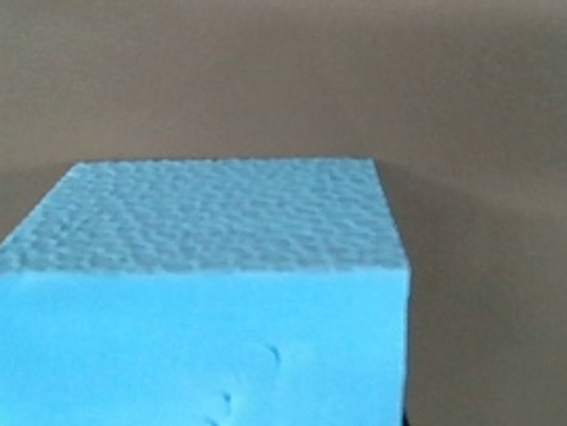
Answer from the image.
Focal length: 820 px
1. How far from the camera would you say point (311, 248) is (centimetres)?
About 11.9 cm
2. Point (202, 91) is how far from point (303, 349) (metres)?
About 0.065 m
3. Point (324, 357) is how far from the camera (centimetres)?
About 11.5 cm
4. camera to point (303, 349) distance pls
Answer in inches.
About 4.5 in
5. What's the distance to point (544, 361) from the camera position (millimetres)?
About 176 mm
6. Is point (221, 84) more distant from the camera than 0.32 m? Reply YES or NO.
NO
